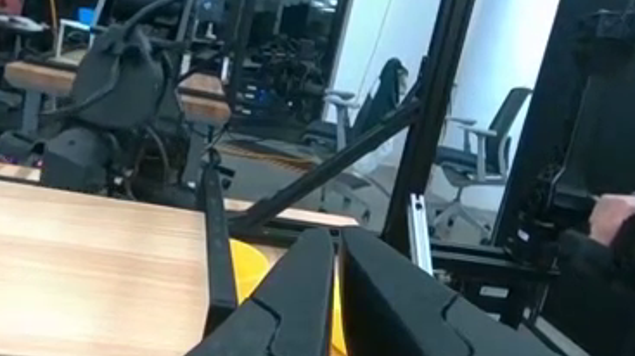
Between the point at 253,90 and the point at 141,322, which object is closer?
the point at 141,322

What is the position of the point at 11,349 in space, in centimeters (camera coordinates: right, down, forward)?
(-11.5, 6.5, 20.6)

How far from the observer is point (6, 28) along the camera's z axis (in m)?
3.43

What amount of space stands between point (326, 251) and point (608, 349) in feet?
9.28

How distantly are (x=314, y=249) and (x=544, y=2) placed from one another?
3.98 m

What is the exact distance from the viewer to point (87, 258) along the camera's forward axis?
0.967 ft

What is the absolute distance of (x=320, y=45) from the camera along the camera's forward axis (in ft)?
12.37

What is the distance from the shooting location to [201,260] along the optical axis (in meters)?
0.33

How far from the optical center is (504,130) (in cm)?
365.5

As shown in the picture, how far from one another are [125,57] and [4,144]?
5.85 inches

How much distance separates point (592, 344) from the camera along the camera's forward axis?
2612 millimetres

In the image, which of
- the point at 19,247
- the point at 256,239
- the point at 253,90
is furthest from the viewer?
the point at 253,90

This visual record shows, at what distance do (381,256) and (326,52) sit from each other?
3.79m

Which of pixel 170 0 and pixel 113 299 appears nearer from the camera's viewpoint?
pixel 113 299

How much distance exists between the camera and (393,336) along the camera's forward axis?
0.240ft

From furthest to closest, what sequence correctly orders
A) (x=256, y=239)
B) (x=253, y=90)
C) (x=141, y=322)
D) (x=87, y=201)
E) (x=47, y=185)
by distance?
(x=253, y=90)
(x=256, y=239)
(x=47, y=185)
(x=87, y=201)
(x=141, y=322)

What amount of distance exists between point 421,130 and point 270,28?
3.10 meters

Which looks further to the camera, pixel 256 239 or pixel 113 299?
pixel 256 239

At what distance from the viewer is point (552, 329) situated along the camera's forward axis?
9.459ft

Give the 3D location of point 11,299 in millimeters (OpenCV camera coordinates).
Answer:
(-133, 53, 236)

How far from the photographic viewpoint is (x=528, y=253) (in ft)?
2.94

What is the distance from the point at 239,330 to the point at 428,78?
29.02 inches

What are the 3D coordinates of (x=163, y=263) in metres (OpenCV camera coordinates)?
(-0.087, 0.048, 0.311)
